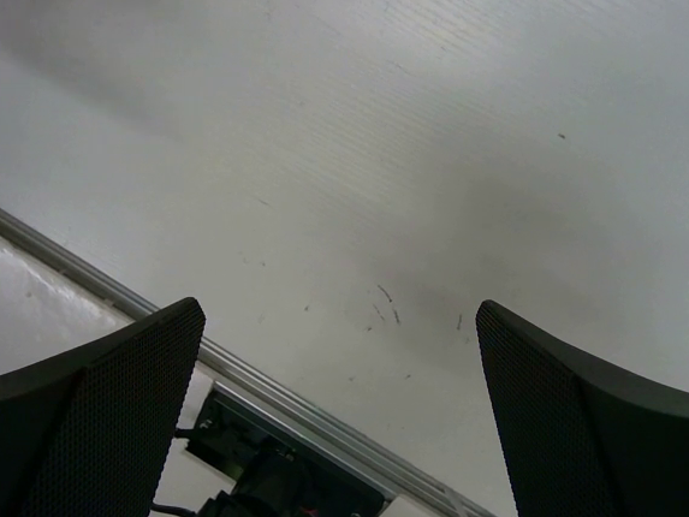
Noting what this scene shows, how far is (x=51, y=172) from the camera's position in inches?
16.46

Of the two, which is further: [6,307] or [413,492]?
[6,307]

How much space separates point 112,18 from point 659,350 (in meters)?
0.441

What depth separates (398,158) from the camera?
0.309 meters

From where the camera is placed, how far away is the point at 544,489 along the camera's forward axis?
0.098 m

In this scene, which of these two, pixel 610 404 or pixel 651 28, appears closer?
pixel 610 404

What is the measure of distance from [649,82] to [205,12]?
273mm

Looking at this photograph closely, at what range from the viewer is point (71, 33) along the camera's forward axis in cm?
35.1

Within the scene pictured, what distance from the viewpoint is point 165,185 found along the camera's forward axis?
1.253 ft

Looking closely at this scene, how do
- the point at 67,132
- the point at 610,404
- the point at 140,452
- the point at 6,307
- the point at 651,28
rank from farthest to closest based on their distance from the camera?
the point at 6,307, the point at 67,132, the point at 651,28, the point at 140,452, the point at 610,404

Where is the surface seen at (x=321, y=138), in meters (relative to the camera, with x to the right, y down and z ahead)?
(-0.015, -0.081, 0.321)

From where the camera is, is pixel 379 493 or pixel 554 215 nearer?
pixel 554 215

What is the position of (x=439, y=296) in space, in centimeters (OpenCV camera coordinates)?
(6.9, 2.8, 34.2)

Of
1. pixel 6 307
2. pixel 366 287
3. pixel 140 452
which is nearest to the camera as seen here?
pixel 140 452

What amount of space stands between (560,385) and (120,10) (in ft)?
1.214

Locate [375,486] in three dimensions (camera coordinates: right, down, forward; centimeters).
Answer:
(3.0, 21.8, 44.7)

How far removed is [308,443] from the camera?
0.454m

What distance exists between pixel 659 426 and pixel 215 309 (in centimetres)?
39.3

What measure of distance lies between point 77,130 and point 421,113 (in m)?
0.284

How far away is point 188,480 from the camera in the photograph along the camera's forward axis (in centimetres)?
54.3

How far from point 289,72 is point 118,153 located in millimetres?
169

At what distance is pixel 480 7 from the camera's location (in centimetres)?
25.8

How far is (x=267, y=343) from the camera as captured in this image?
417 mm
